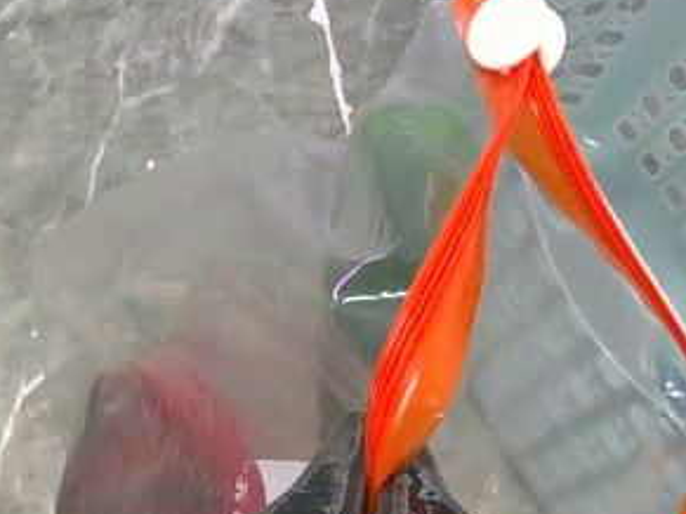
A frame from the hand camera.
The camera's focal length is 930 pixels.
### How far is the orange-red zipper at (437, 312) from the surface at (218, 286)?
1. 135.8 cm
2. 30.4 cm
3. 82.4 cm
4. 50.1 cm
2

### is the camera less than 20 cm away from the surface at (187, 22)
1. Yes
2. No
2

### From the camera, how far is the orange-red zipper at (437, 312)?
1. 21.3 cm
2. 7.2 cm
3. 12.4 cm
3

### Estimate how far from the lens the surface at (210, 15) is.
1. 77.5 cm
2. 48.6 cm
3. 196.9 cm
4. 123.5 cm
2

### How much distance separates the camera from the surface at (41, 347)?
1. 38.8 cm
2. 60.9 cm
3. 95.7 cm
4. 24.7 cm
1

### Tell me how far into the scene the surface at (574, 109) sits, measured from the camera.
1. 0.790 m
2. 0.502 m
2

